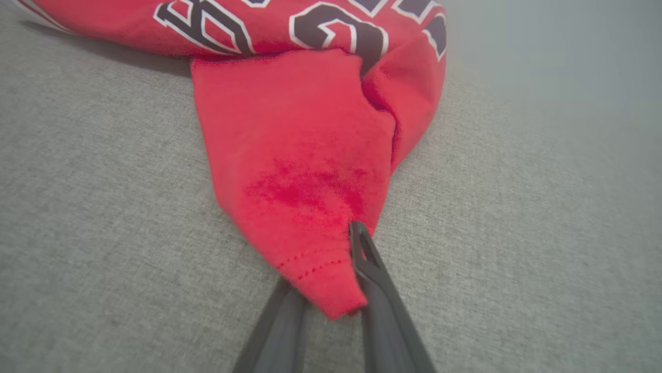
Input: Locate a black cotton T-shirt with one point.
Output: not in view
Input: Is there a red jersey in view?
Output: yes
